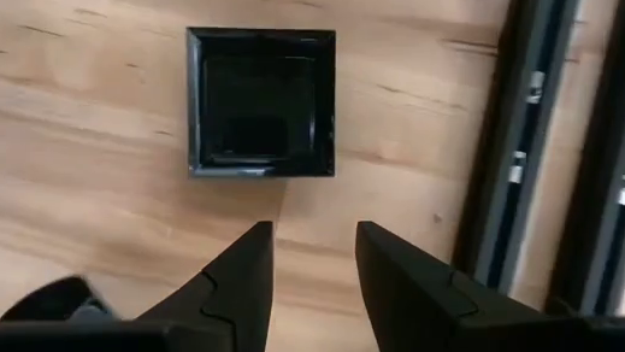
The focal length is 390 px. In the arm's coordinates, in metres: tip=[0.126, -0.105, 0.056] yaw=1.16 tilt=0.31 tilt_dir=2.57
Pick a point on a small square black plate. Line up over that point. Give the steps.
Small square black plate: pixel (260, 104)
Spot straight below the gripper: (297, 199)
Offset right in the picture: about -0.017 m
Offset up in the picture: about 0.044 m
Picture right, in the arm's axes = (cos(yaw), sin(yaw)) = (cos(1.16), sin(1.16)) = (0.399, 0.917)
Picture up, in the arm's axes = (-sin(yaw), cos(yaw)) = (-0.917, 0.399)
Move = offset right * picture right + offset up * picture up = -0.017 * (0.399, 0.917) + 0.044 * (-0.917, 0.399) = (-0.047, 0.002) m
Target = tip + move = (0.126, -0.105) + (-0.047, 0.002) = (0.079, -0.103) m
Length of the move = sqrt((-0.047)^2 + 0.002^2) = 0.047 m
Lined up before the move (within 0.02 m)? 0.047 >= 0.02, so no
